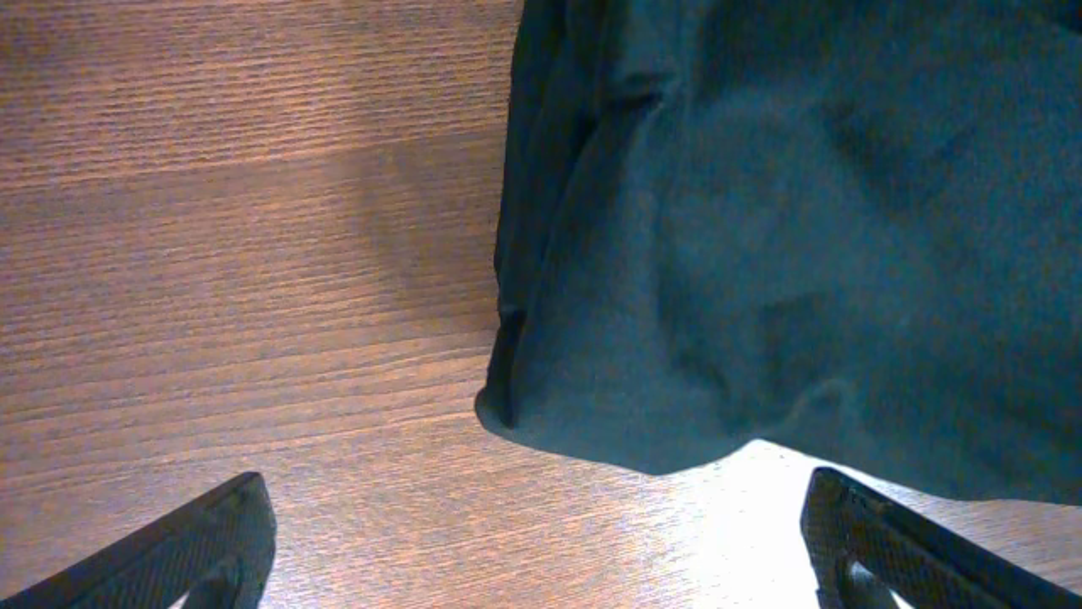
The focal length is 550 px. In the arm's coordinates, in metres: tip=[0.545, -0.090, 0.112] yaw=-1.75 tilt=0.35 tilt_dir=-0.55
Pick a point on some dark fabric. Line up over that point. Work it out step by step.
Dark fabric: pixel (712, 109)
Spot straight below the gripper: (500, 354)
Error right in the picture: about 0.070 m
Error up in the picture: about 0.088 m
Picture right, in the arm's axes = (cos(yaw), sin(yaw)) = (cos(-1.75), sin(-1.75)) = (-0.178, -0.984)
Picture up, in the arm's axes = (-sin(yaw), cos(yaw)) = (0.984, -0.178)
Move = error right * picture right + error up * picture up = 0.070 * (-0.178, -0.984) + 0.088 * (0.984, -0.178) = (0.074, -0.085) m
Goal = tip + move = (0.545, -0.090) + (0.074, -0.085) = (0.619, -0.175) m
Distance to move = sqrt(0.074^2 + (-0.085)^2) = 0.113 m
Lined up to begin with (within 0.02 m)? 0.113 >= 0.02, so no
